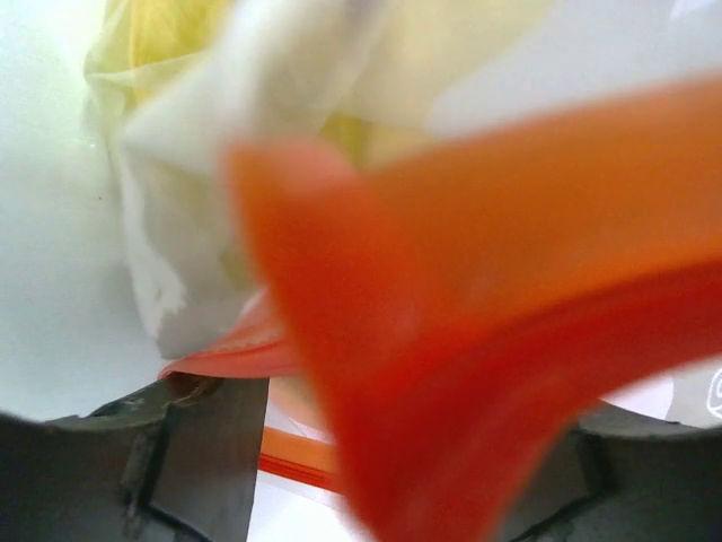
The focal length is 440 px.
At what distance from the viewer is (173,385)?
8.5cm

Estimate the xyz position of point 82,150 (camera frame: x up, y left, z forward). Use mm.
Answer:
(28, 65, 101)

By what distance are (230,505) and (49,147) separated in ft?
0.28

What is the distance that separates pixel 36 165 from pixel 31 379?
0.174 ft

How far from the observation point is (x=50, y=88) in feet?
0.30

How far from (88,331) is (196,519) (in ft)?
0.22

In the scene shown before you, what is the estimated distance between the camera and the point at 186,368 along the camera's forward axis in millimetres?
95

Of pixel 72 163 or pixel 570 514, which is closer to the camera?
pixel 570 514

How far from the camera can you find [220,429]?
81 mm

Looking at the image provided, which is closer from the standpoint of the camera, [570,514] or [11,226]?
[570,514]

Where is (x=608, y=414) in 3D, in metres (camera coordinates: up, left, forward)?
(-0.022, -0.037, 0.066)

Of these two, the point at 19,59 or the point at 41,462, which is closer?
the point at 41,462

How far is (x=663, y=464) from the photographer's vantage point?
42mm

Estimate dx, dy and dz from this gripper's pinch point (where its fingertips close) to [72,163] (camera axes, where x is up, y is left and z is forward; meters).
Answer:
(0.041, 0.065, -0.049)

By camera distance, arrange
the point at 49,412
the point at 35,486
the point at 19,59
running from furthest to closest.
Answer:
the point at 49,412 → the point at 19,59 → the point at 35,486

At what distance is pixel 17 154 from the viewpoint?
91mm

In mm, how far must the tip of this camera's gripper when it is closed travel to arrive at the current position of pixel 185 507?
88

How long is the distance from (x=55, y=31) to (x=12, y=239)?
4.5 cm

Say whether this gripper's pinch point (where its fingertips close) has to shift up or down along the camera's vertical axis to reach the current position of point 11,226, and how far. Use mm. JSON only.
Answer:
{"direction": "up", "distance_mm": 26}

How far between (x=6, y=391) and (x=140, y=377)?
35mm

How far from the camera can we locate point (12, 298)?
3.91 inches

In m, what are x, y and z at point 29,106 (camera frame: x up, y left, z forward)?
(0.034, 0.069, 0.090)

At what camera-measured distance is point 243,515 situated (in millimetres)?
95

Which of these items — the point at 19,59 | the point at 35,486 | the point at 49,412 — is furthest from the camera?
the point at 49,412

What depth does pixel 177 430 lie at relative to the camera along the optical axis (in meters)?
0.06

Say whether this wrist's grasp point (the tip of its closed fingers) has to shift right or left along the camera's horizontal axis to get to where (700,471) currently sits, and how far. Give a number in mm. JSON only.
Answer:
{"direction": "right", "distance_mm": 31}
